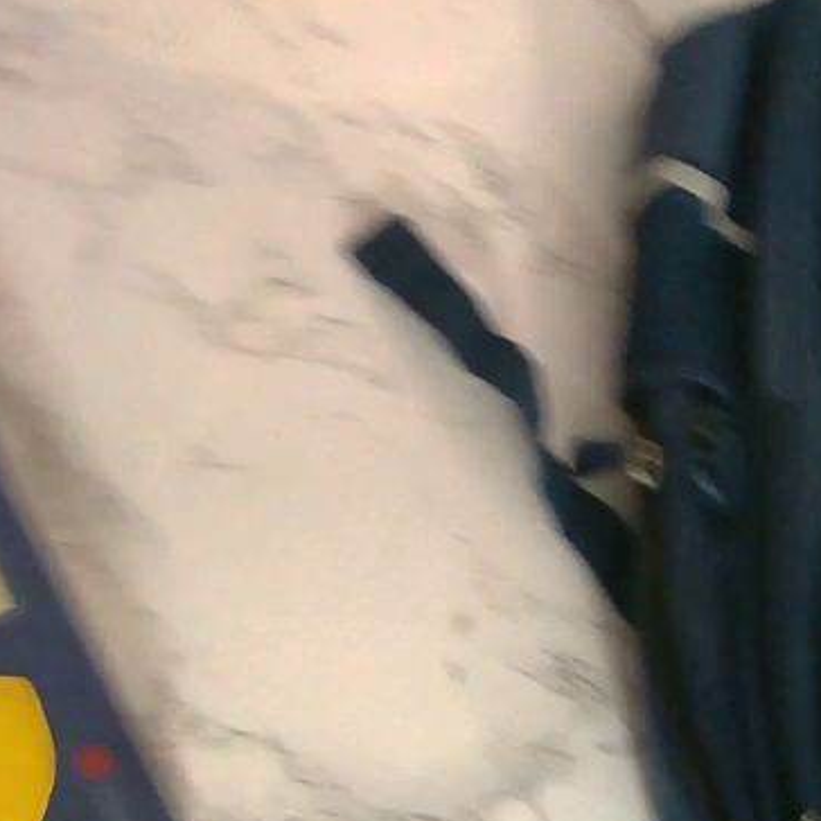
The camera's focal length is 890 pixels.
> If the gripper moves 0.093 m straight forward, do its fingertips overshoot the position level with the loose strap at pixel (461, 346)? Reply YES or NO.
NO
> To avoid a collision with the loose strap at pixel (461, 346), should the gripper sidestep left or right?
right
